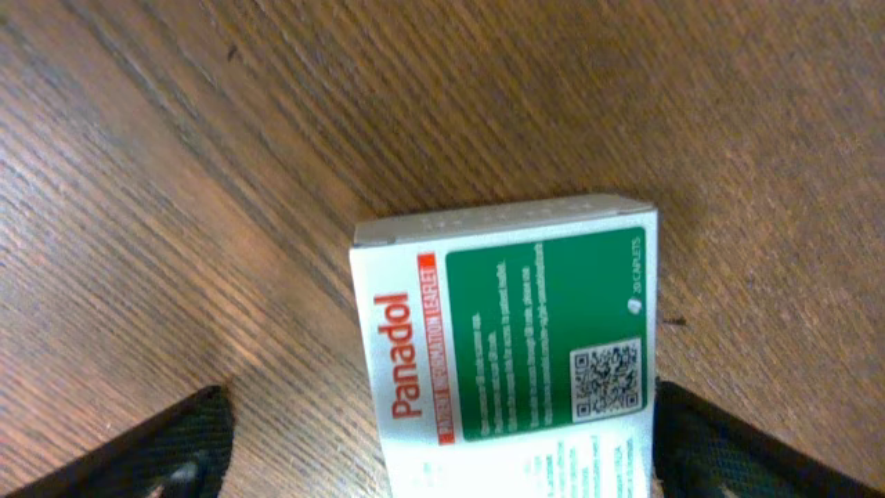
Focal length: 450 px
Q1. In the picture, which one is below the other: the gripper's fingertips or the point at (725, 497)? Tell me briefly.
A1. In the picture, the point at (725, 497) is below the gripper's fingertips.

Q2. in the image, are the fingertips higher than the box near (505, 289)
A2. No.

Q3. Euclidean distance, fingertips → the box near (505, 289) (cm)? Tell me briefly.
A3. Around 3.8 cm, I'd say.

